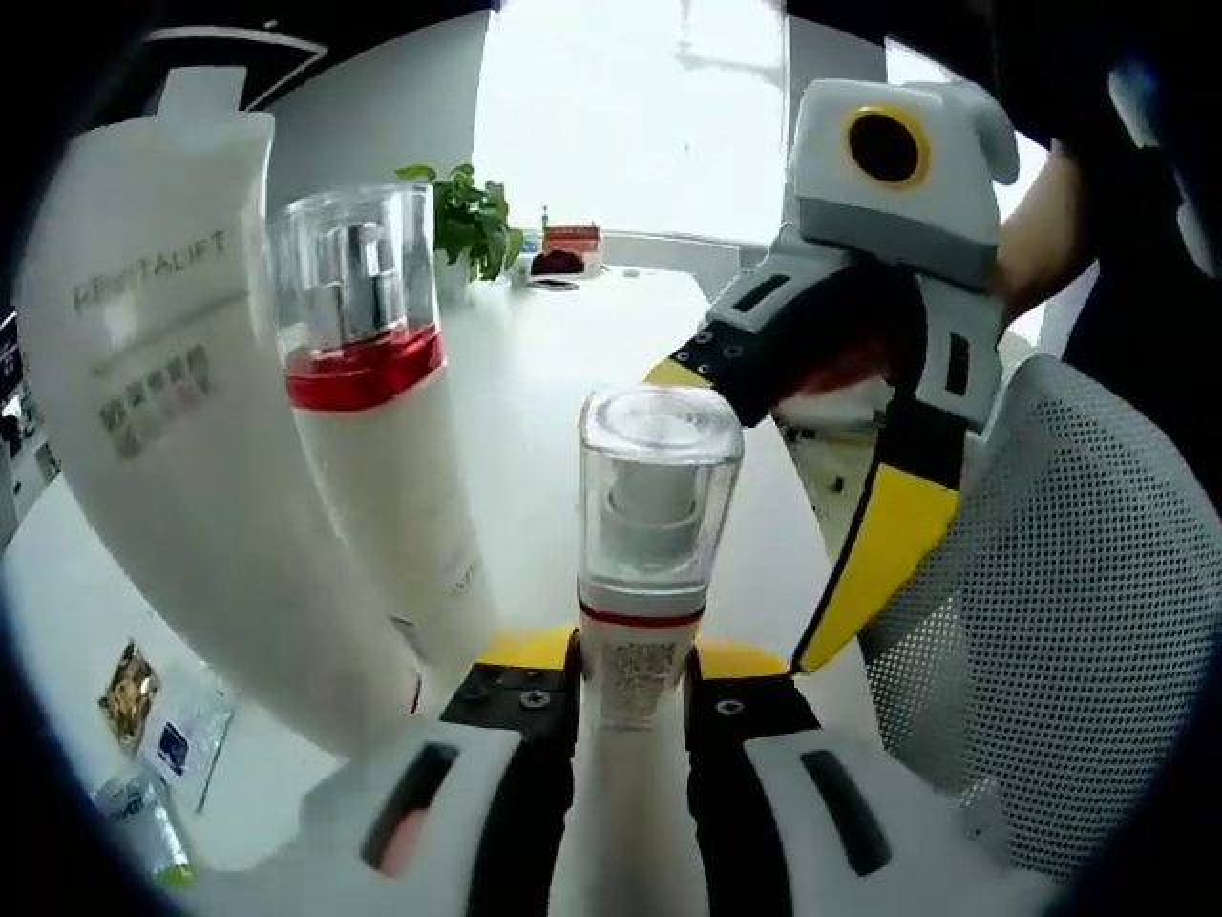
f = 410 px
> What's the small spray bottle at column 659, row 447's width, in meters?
Approx. 0.025 meters
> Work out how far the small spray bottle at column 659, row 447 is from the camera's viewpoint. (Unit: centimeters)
Approx. 6.6 centimeters
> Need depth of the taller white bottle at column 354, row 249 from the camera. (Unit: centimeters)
Approx. 6.6 centimeters
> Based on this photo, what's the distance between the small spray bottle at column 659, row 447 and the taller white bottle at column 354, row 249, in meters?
Approx. 0.079 meters
